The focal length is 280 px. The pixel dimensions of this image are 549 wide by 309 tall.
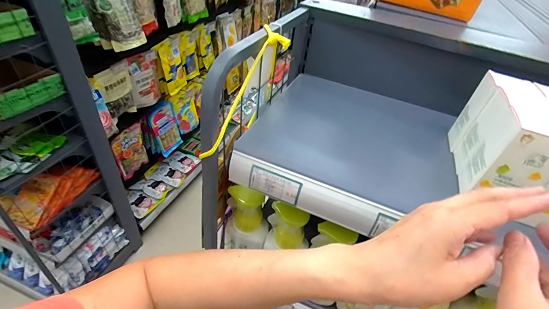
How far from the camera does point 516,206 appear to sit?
204 millimetres

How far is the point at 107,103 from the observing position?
1.180m

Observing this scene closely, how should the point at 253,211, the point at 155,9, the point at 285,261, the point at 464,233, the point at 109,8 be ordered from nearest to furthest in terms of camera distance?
the point at 464,233 → the point at 285,261 → the point at 253,211 → the point at 109,8 → the point at 155,9

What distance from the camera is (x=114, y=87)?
3.865 ft

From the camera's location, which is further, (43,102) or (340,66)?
(43,102)

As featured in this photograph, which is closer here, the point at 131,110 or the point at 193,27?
the point at 131,110

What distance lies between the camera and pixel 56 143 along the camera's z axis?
92.1cm

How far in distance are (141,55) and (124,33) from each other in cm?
14.6

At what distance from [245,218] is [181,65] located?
50.07 inches

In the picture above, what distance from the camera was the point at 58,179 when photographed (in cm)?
97.7

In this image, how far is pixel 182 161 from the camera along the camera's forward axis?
5.750ft

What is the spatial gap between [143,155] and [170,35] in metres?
0.617

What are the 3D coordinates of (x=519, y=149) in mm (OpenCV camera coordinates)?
(239, -5, 277)

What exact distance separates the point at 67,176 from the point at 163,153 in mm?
566

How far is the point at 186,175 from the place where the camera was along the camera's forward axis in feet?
5.409

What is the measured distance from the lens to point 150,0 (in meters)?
1.243

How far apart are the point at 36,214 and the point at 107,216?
30.5 centimetres

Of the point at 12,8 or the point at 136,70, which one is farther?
the point at 136,70

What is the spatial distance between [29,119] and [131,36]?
1.638 ft

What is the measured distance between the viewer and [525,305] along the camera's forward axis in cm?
17.6

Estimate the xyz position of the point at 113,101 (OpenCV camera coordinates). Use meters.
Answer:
(-0.676, -0.224, 1.196)

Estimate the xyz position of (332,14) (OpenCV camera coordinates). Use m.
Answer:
(0.108, -0.261, 0.529)

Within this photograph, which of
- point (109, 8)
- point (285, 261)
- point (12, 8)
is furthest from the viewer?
point (109, 8)
